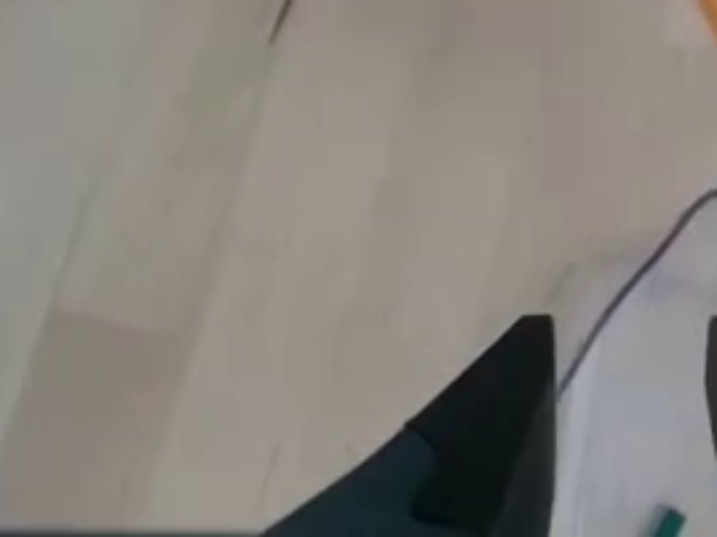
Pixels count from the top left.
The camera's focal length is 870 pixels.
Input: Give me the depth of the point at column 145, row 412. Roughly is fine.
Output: 0.31 meters
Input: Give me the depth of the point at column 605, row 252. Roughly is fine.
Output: 0.33 meters
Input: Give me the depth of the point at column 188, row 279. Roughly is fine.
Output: 0.31 meters
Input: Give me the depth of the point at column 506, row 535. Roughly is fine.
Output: 0.07 meters
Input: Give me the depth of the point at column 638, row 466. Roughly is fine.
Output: 0.33 meters
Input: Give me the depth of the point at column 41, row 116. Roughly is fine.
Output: 0.31 meters
